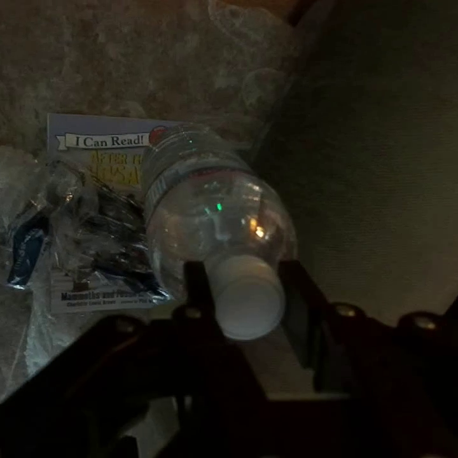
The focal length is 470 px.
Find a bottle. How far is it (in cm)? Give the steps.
Pixel: (218, 218)
Endpoints: (162, 285), (265, 183)
Span in pixels = √((265 - 162)² + (285 - 183)²) = 145 px
Actual span ≈ 6.1 cm
Distance from the camera = focal length × actual span / span in pixels = 470 × 6.1 / 145 = 19.8 cm
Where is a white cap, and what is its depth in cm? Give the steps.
Pixel: (243, 280)
Endpoints: (240, 255), (256, 338)
Span in pixels = √((256 - 240)² + (338 - 255)²) = 85 px
Actual span ≈ 2.8 cm
Distance from the camera = focal length × actual span / span in pixels = 470 × 2.8 / 85 = 15.5 cm
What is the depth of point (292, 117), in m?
0.463
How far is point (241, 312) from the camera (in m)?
0.155
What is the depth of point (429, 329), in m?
0.116
